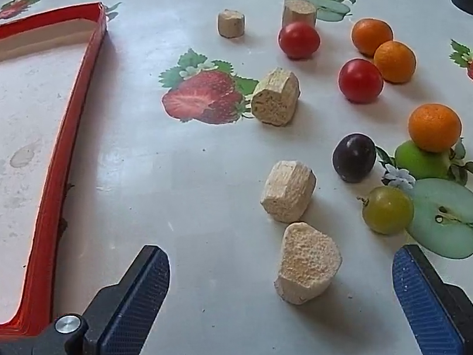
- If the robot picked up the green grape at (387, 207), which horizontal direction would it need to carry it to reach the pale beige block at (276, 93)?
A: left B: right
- A
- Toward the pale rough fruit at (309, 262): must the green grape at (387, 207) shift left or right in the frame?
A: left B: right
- A
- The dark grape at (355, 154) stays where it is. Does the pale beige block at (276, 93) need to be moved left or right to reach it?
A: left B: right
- B
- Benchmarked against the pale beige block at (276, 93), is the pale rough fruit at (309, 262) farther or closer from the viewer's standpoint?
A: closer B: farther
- A
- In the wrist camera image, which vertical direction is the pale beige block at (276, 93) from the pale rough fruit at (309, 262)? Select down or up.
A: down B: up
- B
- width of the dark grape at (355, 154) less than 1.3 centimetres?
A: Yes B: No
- B
